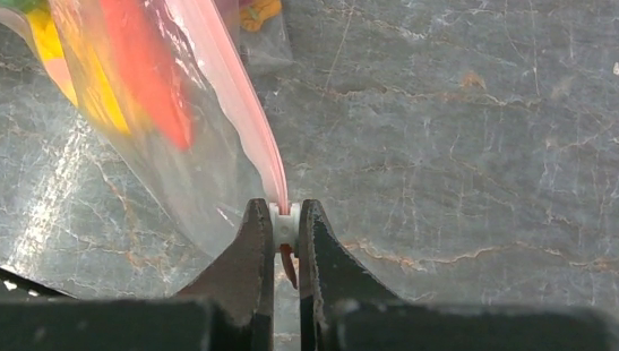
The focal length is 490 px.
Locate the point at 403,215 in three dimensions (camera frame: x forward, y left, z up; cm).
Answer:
(37.6, -7.1, -3.0)

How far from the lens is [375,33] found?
370mm

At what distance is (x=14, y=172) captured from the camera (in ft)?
1.108

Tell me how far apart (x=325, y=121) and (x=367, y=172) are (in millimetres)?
50

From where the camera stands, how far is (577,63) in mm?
392

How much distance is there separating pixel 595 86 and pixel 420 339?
1.419ft

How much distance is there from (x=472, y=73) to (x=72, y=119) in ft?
0.987

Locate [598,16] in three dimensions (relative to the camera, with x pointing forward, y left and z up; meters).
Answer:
(0.394, -0.233, 0.129)

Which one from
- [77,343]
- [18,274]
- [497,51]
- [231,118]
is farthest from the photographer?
[497,51]

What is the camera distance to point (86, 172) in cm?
34.4

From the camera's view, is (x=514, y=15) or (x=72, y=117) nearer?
(x=72, y=117)

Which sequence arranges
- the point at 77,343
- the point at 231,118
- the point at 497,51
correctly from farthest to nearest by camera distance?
the point at 497,51 → the point at 231,118 → the point at 77,343

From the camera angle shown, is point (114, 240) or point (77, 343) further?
point (114, 240)

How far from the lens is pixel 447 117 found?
1.242 ft

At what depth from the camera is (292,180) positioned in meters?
0.364

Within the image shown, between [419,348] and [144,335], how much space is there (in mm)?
18

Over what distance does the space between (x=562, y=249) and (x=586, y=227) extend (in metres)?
0.027

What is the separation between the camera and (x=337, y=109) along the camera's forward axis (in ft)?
1.204

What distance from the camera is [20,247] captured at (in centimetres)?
34.0

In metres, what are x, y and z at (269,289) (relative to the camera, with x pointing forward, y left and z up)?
(0.082, 0.007, -0.019)

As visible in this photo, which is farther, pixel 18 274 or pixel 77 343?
pixel 18 274

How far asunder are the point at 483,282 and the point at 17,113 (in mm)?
367

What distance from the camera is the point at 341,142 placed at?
36.8cm
